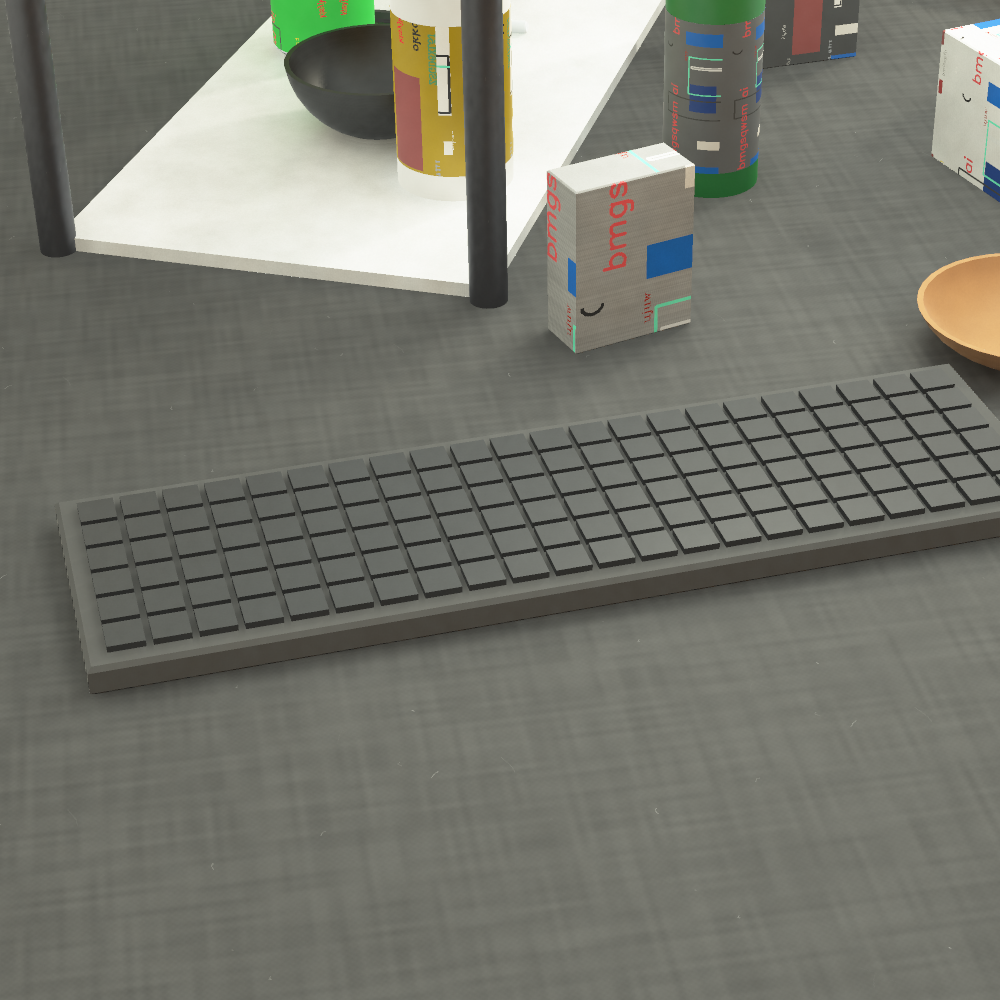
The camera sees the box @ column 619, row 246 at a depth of 1.14 metres.
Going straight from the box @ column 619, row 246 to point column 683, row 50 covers 0.18 metres.
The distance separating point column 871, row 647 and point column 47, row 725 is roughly 0.34 metres.
